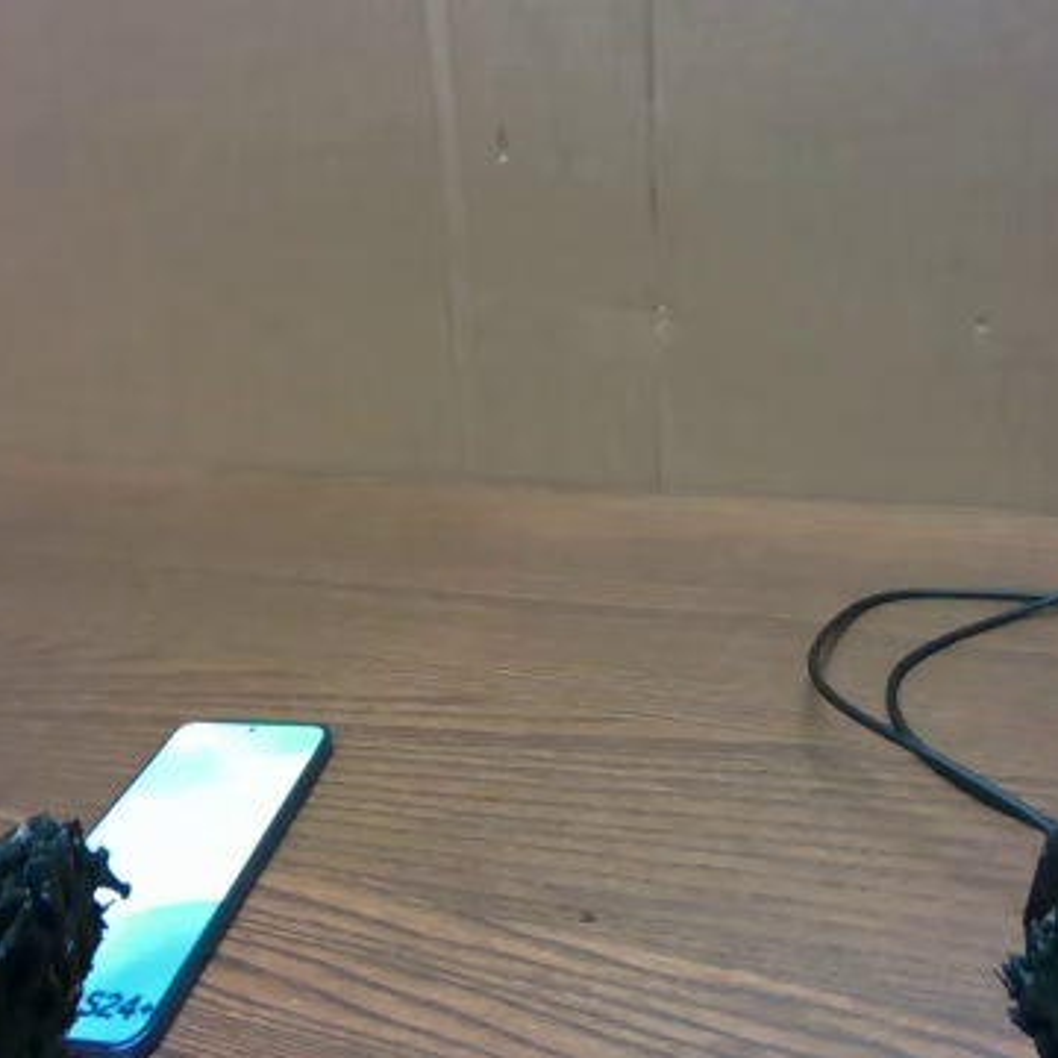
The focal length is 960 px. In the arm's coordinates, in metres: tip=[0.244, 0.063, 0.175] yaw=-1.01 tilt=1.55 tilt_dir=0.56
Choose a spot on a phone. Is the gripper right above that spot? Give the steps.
Phone: pixel (198, 821)
Spot straight below the gripper: below the picture
Offset right in the picture ≈ -0.161 m
Offset up in the picture ≈ 0.213 m
Picture right, in the arm's axes = (cos(yaw), sin(yaw)) = (cos(-1.01), sin(-1.01)) = (0.532, -0.847)
Picture up, in the arm's axes = (-sin(yaw), cos(yaw)) = (0.847, 0.532)
Move = offset right × picture right + offset up × picture up = -0.161 × (0.532, -0.847) + 0.213 × (0.847, 0.532) = (0.095, 0.250) m
Goal = tip + move = (0.244, 0.063) + (0.095, 0.250) = (0.339, 0.313) m
Distance to move = √(0.095² + 0.250²) = 0.267 m
Lined up (within 0.02 m)? 0.267 ≥ 0.02, so no
